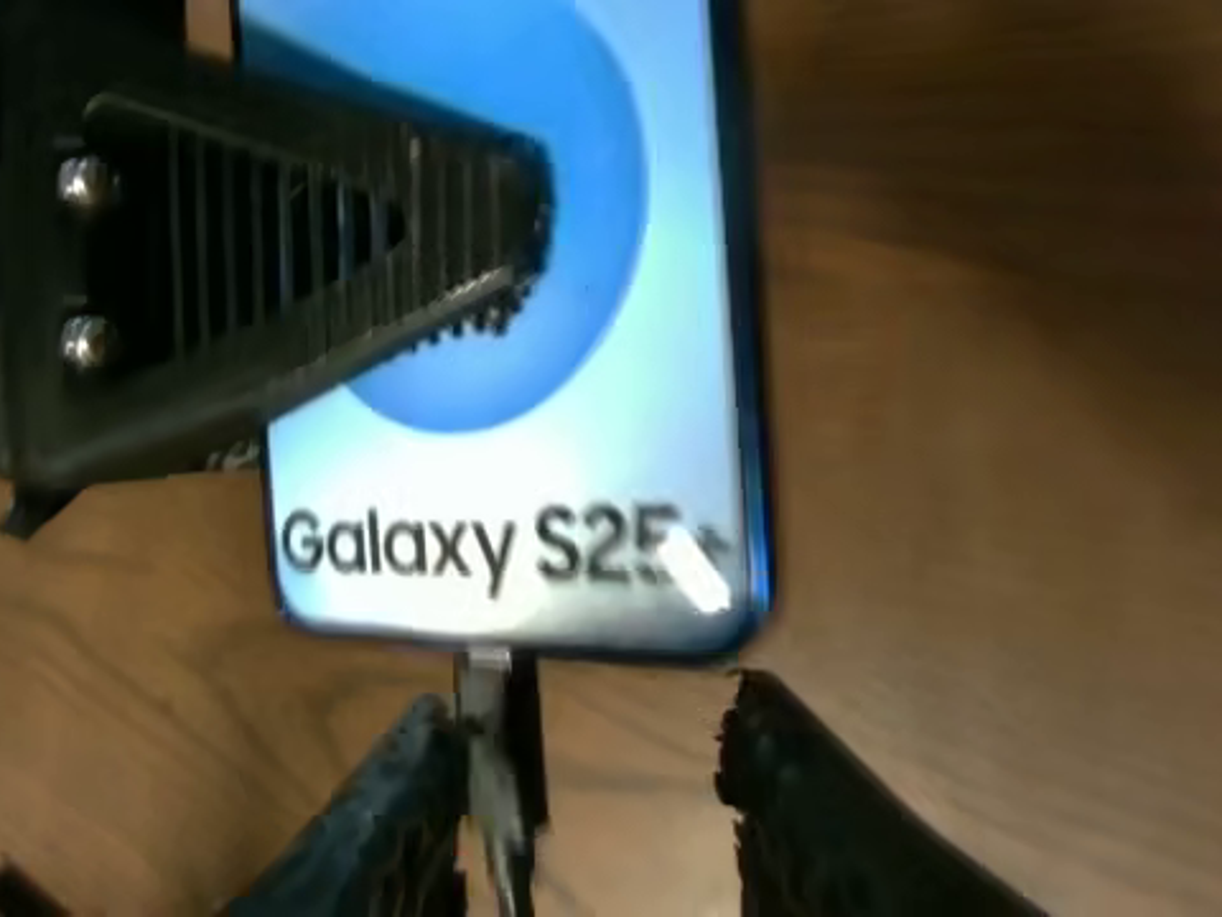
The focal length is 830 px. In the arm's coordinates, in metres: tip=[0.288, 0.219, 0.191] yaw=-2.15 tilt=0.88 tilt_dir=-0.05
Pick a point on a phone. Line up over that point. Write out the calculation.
Phone: at (515, 485)
Spot straight below the gripper: (903, 727)
Error right in the image ≈ 0.001 m
Error up in the image ≈ 0.029 m
Image right, in the arm's axes = (cos(yaw), sin(yaw)) = (cos(-2.15), sin(-2.15)) = (-0.547, -0.837)
Image up, in the arm's axes = (-sin(yaw), cos(yaw)) = (0.837, -0.547)
Move = error right · image right + error up · image up = 0.001 · (-0.547, -0.837) + 0.029 · (0.837, -0.547) = (0.024, -0.017) m
Target = tip + move = (0.288, 0.219) + (0.024, -0.017) = (0.312, 0.202) m
Distance to move = √(0.024² + (-0.017)²) = 0.029 m
Lined up already (within 0.02 m)? 0.029 ≥ 0.02, so no
